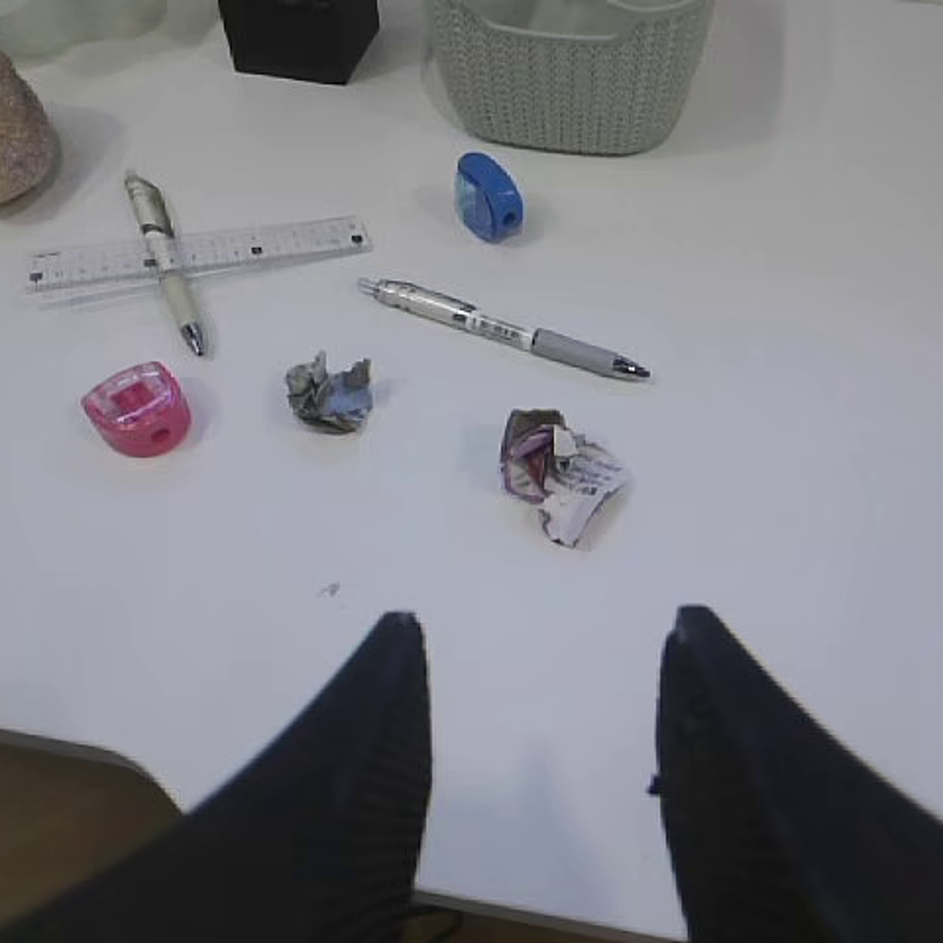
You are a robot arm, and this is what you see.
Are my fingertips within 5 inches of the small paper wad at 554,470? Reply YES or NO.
NO
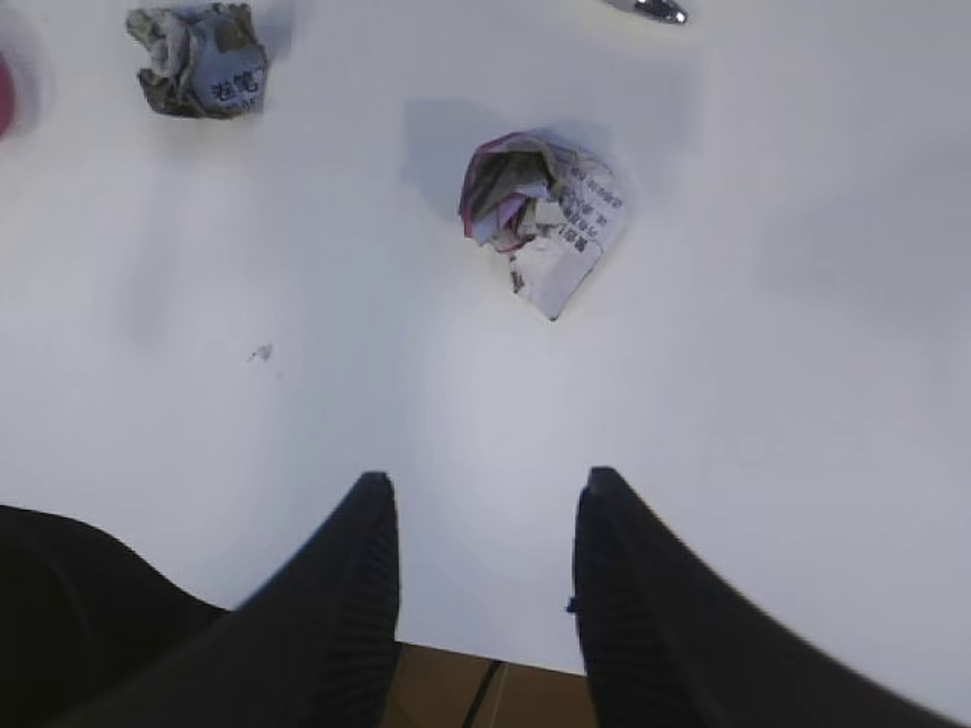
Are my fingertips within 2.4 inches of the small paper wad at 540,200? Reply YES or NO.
NO
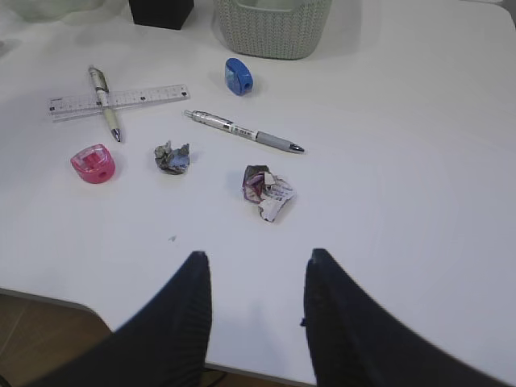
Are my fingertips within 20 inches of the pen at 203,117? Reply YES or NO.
YES
